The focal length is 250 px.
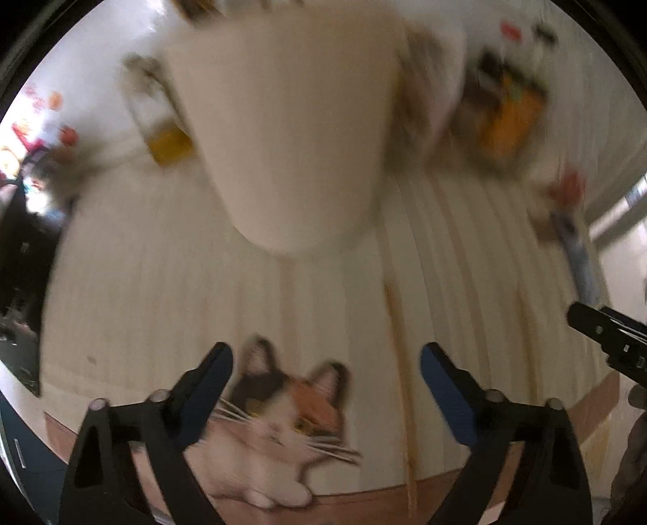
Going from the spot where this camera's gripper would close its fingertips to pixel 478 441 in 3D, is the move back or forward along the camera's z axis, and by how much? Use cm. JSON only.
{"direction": "back", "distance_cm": 7.8}

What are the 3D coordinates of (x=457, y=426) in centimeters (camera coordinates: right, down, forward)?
(4.8, 5.4, 6.8)

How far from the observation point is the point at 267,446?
18.5cm

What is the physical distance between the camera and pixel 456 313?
0.238 meters

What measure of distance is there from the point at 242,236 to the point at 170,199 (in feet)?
0.433

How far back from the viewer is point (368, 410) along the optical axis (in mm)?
203

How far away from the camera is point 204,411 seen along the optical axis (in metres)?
0.076

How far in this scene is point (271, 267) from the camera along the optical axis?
0.246 metres

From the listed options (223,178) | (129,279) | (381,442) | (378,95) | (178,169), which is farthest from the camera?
(178,169)

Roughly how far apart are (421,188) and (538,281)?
0.218 m

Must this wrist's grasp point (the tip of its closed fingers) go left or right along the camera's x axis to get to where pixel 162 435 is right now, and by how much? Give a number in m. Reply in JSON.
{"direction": "left", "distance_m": 0.046}

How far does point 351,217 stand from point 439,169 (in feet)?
0.598

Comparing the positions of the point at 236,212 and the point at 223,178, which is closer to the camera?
the point at 223,178

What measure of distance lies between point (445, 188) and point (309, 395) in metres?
0.307

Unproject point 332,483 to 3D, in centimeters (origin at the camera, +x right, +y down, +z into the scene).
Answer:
(0.6, 19.4, 17.3)

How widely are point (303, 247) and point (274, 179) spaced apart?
92mm

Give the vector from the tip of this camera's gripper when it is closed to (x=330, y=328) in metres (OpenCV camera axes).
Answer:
(0.004, 0.014, 0.097)

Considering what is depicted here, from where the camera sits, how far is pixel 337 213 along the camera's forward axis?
203 millimetres

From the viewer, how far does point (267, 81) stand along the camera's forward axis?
0.283ft

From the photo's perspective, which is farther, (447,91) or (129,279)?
(129,279)

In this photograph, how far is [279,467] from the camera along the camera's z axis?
7.03 inches

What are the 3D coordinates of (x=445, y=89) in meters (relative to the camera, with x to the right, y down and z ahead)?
(0.115, -0.181, 0.166)

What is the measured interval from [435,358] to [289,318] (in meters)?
0.159

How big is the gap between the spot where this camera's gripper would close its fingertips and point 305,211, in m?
0.102

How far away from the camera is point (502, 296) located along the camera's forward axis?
0.247 m

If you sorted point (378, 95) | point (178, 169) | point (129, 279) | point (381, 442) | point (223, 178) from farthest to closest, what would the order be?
point (178, 169), point (129, 279), point (381, 442), point (223, 178), point (378, 95)

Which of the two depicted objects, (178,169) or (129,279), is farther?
(178,169)
